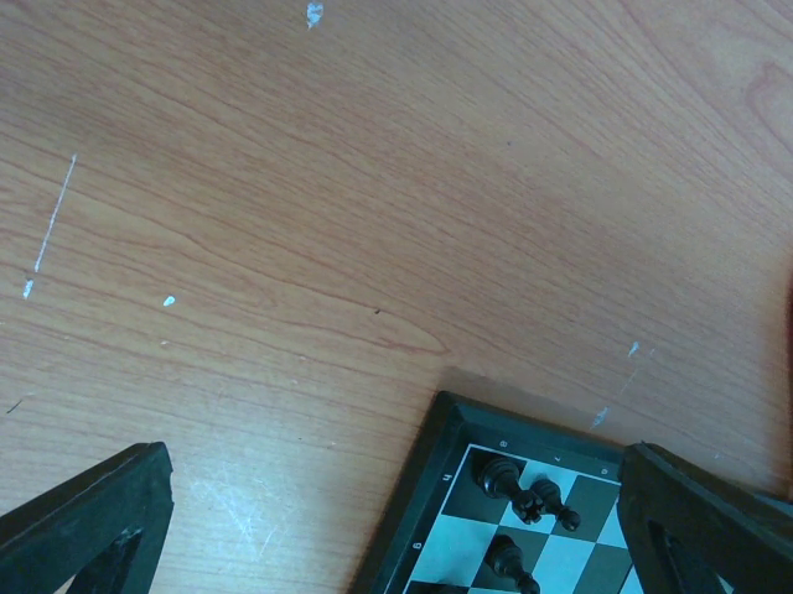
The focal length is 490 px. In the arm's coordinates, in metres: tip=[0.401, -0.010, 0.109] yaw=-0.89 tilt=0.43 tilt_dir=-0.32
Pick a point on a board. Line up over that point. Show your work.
Board: pixel (441, 522)
Where the gripper would land: (304, 343)
Error right in the picture ≈ 0.051 m
Error up in the picture ≈ -0.080 m
Picture right, in the arm's axes = (cos(yaw), sin(yaw)) = (cos(-0.89), sin(-0.89)) = (0.629, -0.777)
Picture up, in the arm's axes = (-sin(yaw), cos(yaw)) = (0.777, 0.629)
Move = error right * picture right + error up * picture up = 0.051 * (0.629, -0.777) + (-0.080) * (0.777, 0.629) = (-0.030, -0.090) m
Goal = tip + move = (0.401, -0.010) + (-0.030, -0.090) = (0.371, -0.100) m
Distance to move = sqrt((-0.030)^2 + (-0.090)^2) = 0.095 m
Lined up before the move (within 0.02 m)? 0.095 >= 0.02, so no
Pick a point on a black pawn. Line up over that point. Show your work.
Black pawn: pixel (547, 485)
Where the gripper would land: (304, 343)
Error right in the picture ≈ 0.100 m
Error up in the picture ≈ -0.072 m
Picture right, in the arm's axes = (cos(yaw), sin(yaw)) = (cos(-0.89), sin(-0.89)) = (0.629, -0.777)
Picture up, in the arm's axes = (-sin(yaw), cos(yaw)) = (0.777, 0.629)
Move = error right * picture right + error up * picture up = 0.100 * (0.629, -0.777) + (-0.072) * (0.777, 0.629) = (0.007, -0.123) m
Goal = tip + move = (0.401, -0.010) + (0.007, -0.123) = (0.408, -0.133) m
Distance to move = sqrt(0.007^2 + (-0.123)^2) = 0.123 m
Lined up before the move (within 0.02 m)? 0.123 >= 0.02, so no
